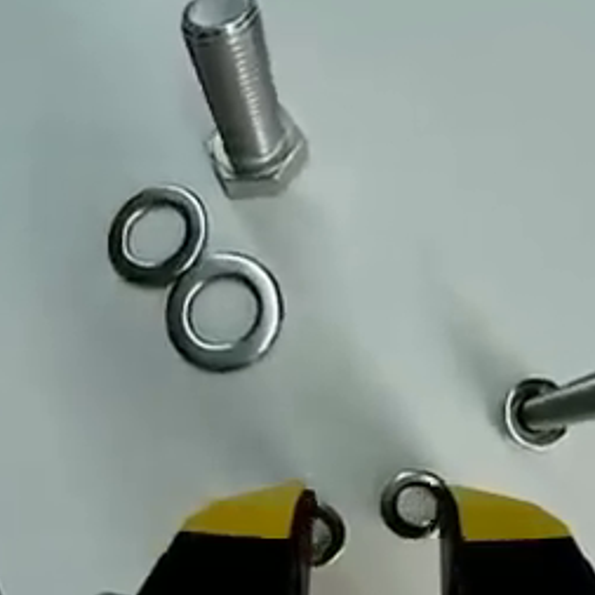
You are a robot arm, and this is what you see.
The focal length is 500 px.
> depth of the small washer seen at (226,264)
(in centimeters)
14.9
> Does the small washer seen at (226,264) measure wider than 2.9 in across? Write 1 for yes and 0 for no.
0
